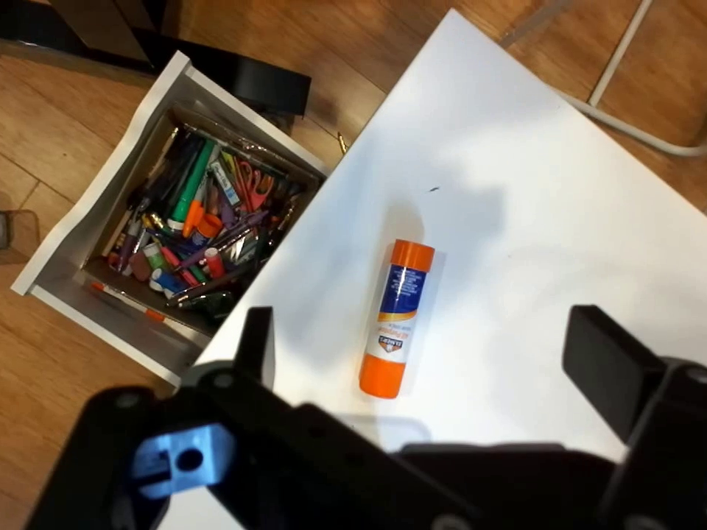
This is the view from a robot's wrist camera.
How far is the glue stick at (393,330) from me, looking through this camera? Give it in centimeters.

35.4 centimeters

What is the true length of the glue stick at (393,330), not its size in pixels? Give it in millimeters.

104 millimeters

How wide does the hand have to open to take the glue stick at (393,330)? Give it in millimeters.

25 millimeters

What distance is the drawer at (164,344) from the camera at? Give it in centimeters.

73.4 centimeters

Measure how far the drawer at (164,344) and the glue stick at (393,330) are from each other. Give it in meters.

0.463 meters

